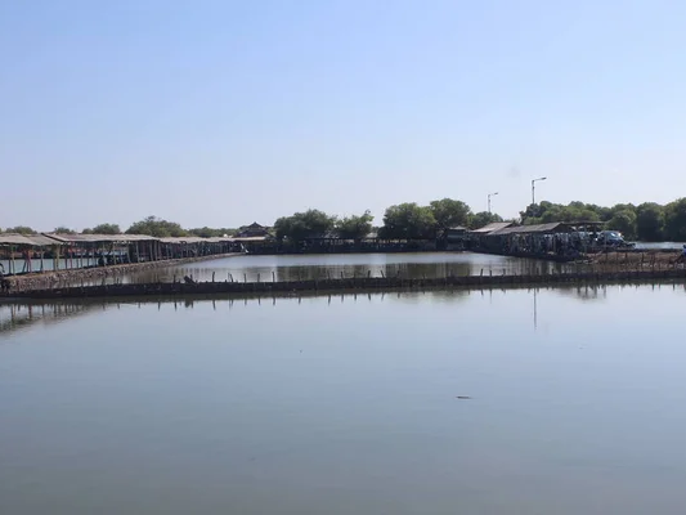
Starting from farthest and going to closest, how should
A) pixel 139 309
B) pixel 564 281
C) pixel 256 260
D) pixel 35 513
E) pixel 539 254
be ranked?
pixel 256 260 > pixel 539 254 > pixel 564 281 > pixel 139 309 > pixel 35 513

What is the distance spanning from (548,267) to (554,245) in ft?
25.2

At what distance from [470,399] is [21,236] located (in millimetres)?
30670

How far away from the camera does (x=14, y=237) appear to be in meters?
33.2

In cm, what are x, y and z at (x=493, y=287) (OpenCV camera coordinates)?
(608, 122, 2855)

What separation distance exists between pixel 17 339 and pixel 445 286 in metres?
16.4

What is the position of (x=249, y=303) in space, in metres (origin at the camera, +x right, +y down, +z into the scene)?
(-3.42, 1.66, 25.86)

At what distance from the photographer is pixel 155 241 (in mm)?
54146

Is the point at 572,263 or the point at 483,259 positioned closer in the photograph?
the point at 572,263

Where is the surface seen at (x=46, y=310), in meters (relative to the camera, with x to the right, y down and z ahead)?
(-10.35, 1.87, 24.90)

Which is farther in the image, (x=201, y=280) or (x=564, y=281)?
(x=201, y=280)

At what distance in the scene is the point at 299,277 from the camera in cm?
3724

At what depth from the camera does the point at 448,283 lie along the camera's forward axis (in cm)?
2896

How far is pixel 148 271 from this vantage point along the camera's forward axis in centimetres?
4600

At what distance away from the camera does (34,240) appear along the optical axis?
35.2m

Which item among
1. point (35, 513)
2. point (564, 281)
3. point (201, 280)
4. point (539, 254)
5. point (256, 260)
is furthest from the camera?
point (256, 260)

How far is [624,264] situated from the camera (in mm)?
37135

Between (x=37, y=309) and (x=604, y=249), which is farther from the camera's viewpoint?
(x=604, y=249)

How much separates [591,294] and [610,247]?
1821 centimetres

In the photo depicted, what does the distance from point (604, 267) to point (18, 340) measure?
91.7 ft

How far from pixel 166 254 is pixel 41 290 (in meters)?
30.3

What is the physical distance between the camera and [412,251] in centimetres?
7481

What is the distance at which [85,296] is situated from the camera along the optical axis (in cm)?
2804
